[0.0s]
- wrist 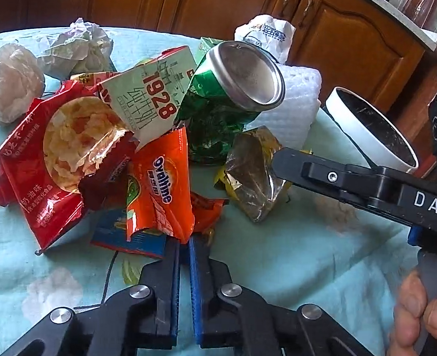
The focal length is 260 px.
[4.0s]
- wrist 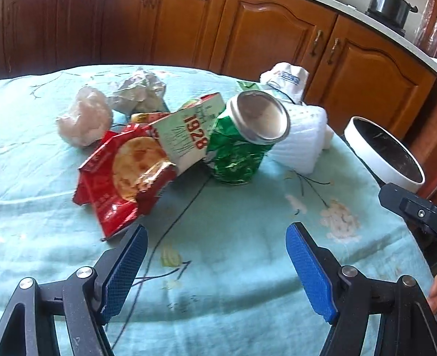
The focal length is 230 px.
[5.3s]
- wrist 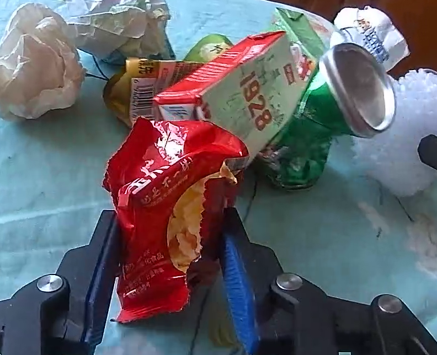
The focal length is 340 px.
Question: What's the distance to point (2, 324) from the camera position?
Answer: ~6.4 centimeters

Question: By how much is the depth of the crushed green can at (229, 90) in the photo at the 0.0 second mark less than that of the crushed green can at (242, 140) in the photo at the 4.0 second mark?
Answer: 6.1 centimeters

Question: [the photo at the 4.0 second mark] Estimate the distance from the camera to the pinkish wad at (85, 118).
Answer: ~21.0 centimeters

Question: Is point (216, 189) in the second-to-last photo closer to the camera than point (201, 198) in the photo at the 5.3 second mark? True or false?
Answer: False

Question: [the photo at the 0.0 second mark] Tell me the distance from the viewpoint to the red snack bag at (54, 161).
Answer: ~11.1 centimeters

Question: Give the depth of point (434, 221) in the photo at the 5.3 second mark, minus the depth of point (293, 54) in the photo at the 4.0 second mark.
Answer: -51.7 centimeters

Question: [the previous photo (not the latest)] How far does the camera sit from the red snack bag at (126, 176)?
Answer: ~17.2 centimeters

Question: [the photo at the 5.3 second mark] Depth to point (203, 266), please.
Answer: ~11.6 centimeters

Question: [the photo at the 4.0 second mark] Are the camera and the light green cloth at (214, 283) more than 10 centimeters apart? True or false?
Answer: True

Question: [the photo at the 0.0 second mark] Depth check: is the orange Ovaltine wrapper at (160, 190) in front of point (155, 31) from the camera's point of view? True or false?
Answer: True

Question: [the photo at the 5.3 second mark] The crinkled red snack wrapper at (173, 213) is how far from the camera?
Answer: ~10.9 centimeters

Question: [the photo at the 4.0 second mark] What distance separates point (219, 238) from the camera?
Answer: ~18.9 centimeters

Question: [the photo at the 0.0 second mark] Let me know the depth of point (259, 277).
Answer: ~14.1 centimeters

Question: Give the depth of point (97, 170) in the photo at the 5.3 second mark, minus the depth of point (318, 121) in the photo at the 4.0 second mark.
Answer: -6.3 centimeters

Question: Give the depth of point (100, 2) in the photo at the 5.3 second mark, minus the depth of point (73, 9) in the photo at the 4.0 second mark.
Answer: -67.9 centimeters

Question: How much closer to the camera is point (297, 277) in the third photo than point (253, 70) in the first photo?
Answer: 6.4 centimeters

